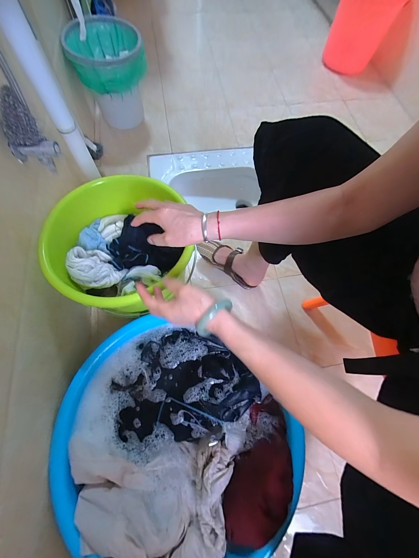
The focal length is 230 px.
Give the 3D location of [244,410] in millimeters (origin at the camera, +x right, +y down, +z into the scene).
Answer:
(77, 289, 504)

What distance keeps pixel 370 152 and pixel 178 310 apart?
410 millimetres

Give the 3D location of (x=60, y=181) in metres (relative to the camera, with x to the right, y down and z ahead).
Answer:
(-0.445, -0.293, 0.686)

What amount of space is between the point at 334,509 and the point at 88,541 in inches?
22.03

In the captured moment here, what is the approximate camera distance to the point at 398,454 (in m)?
0.188

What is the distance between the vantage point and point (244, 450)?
0.478 meters

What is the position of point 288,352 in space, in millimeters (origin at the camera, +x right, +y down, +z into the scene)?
(101, 95, 294)

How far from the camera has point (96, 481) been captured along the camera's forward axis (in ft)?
1.390

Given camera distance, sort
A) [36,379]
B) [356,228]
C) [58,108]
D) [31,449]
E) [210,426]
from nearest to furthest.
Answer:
[356,228]
[31,449]
[36,379]
[210,426]
[58,108]

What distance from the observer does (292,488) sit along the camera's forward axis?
0.413 m

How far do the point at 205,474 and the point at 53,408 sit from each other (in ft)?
1.093

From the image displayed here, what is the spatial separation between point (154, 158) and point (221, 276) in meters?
0.593

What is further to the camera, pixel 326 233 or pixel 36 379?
pixel 36 379

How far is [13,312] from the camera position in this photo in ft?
1.404

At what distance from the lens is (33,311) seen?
1.530ft

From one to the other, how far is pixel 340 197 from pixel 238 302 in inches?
18.25

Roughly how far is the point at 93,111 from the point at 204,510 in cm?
124.6

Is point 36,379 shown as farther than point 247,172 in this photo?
No

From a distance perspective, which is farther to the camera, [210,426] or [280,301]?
[280,301]

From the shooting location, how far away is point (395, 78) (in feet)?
3.935

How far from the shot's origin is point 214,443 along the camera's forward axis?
46.1 cm

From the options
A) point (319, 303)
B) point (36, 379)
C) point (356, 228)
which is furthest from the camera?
point (319, 303)

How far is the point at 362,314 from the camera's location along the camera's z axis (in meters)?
0.504
